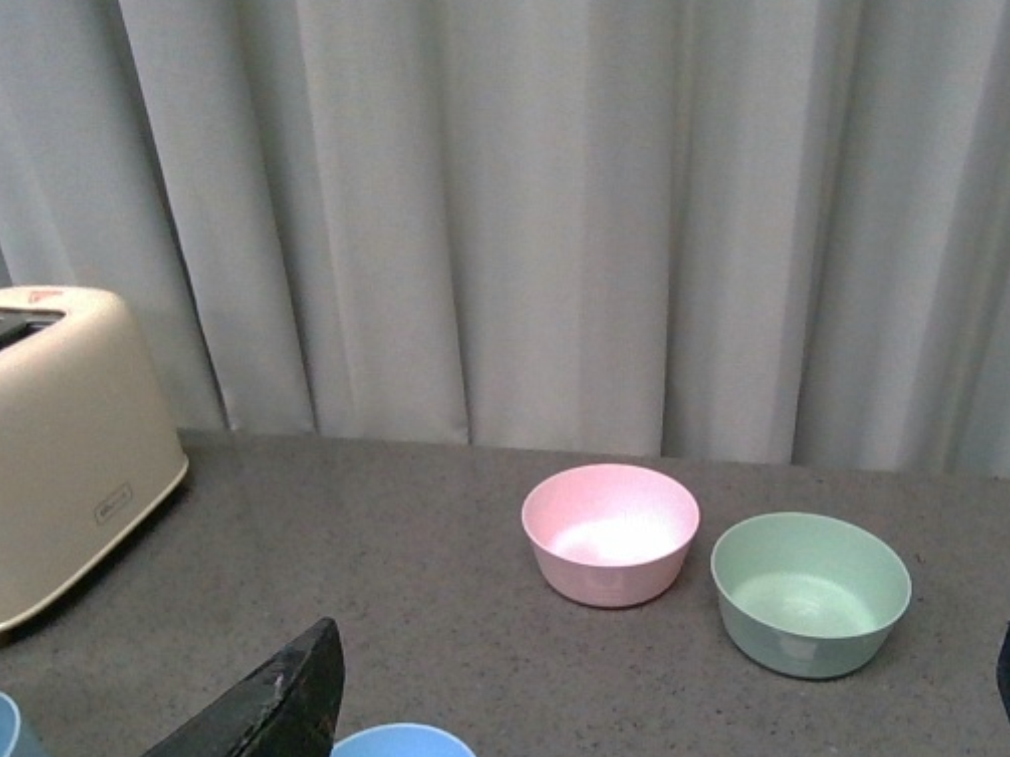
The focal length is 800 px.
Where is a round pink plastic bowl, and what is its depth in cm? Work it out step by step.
Pixel: (609, 527)
Edge pixels: (529, 536), (691, 536)
Size in the image = 691 - 529 = 162 px
Physical size ≈ 11.1 cm
Depth = focal length × physical size / size in the image = 800 × 11.1 / 162 = 54.8 cm
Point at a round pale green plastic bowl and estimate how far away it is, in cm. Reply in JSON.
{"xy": [814, 591], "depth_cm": 52.7}
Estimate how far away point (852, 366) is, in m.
0.67
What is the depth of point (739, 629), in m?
0.47
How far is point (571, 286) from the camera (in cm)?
62.0
